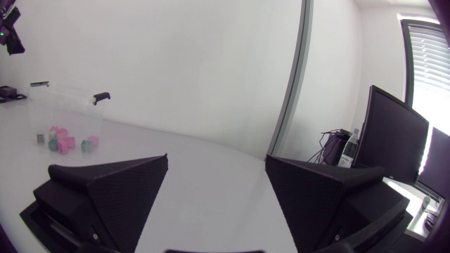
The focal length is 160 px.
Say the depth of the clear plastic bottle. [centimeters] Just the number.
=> 62.1
